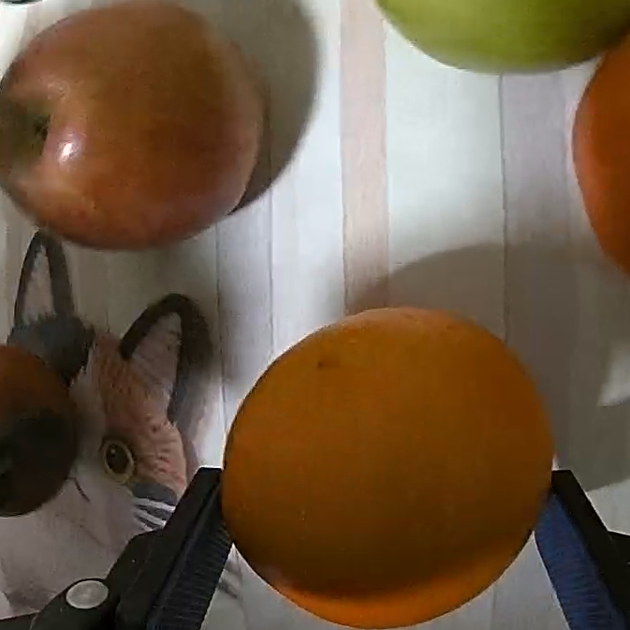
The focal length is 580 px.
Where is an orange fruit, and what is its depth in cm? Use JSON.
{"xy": [388, 457], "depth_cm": 8.4}
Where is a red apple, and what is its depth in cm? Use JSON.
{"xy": [124, 127], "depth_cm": 10.2}
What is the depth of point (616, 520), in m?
0.130
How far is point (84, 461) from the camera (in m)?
0.181
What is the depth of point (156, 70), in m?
0.104
